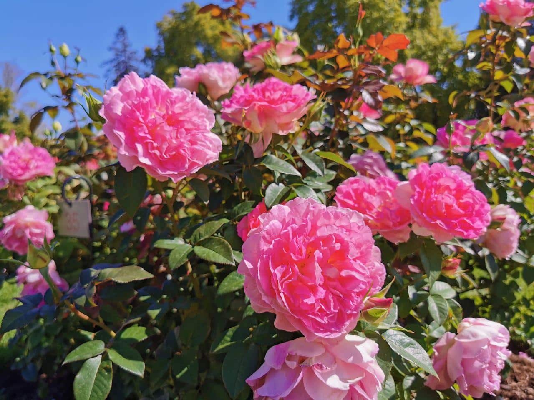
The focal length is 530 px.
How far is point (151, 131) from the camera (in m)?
0.48
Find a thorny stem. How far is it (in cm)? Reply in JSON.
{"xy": [89, 319], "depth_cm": 54.5}
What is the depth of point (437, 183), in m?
0.50
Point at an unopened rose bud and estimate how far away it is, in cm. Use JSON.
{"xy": [376, 310], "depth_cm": 38.2}
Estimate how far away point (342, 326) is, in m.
0.37
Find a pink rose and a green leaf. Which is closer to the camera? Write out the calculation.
Pink rose: pixel (311, 268), depth ≈ 37.6 cm
Green leaf: pixel (124, 274), depth ≈ 50.0 cm
Depths: 37.6 < 50.0
Answer: pink rose
